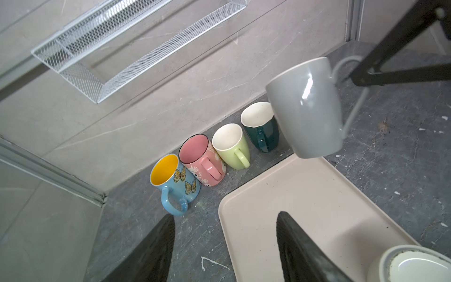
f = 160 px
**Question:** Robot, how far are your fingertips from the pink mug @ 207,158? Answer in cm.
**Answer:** 27.5 centimetres.

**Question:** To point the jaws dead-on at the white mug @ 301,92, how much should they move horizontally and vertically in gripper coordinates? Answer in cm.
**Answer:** 8.4 centimetres right and 4.8 centimetres up.

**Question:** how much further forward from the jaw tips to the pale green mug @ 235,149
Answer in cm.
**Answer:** 25.1 centimetres.

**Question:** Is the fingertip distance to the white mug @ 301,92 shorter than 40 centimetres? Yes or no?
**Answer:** Yes.

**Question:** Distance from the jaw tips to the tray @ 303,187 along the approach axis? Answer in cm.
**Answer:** 19.5 centimetres.

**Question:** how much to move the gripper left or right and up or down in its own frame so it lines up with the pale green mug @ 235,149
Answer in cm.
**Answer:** 2.4 centimetres right and 10.6 centimetres down.

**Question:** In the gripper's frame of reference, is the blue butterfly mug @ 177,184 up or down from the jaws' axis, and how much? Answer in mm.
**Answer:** 185 millimetres down.

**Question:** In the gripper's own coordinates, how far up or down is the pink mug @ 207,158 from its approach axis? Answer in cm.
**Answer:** 12.3 centimetres down.

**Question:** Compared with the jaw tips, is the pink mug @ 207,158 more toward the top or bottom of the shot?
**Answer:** Top.

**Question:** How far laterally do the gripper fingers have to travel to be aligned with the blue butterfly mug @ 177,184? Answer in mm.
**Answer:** 115 millimetres left.

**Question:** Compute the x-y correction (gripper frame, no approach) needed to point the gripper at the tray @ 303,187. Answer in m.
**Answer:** 0.169 metres right and 0.162 metres down.

